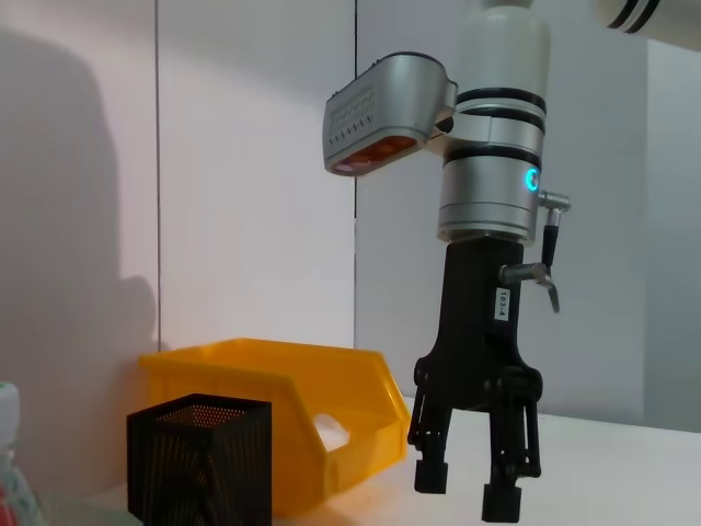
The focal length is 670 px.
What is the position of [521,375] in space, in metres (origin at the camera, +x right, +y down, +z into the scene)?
(0.102, 0.063, 0.384)

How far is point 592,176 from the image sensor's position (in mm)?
874

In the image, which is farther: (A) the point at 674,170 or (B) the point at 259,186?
(A) the point at 674,170

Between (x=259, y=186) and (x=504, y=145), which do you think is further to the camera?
(x=259, y=186)

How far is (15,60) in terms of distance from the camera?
53.9 cm

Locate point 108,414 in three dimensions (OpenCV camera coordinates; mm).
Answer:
(-215, 137, 619)

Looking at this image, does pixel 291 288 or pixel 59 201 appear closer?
pixel 59 201

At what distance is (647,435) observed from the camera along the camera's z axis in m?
0.772

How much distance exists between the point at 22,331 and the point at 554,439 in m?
0.560

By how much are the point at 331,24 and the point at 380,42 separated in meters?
0.085

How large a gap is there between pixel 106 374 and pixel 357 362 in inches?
9.11

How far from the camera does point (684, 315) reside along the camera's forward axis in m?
2.412

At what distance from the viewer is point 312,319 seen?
0.914 metres

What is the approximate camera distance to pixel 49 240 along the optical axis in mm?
566

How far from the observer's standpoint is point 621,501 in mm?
579

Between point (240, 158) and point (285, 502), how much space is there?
0.403 meters

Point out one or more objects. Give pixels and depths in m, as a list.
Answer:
- bin (274, 377): 0.527 m

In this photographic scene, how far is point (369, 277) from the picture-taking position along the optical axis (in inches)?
39.56
